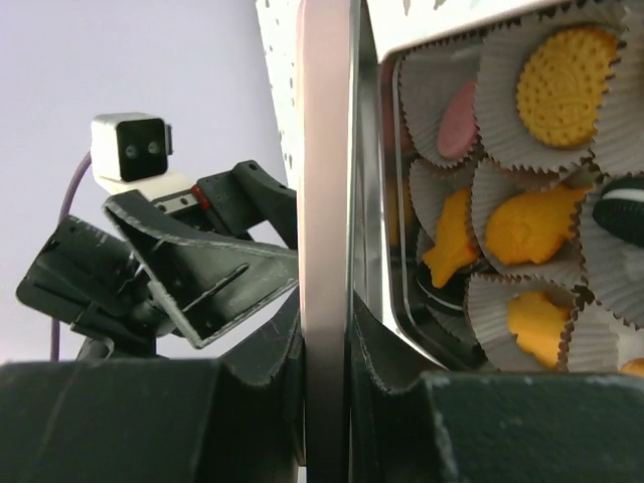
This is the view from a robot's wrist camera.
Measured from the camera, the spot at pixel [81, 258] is 284 mm away.
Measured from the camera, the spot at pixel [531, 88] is 179 mm away.
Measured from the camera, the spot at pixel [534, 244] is 188 mm away.
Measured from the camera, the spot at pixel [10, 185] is 564 mm away.
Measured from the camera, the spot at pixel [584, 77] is 157 mm away.
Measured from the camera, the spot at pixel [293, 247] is 312 mm away.
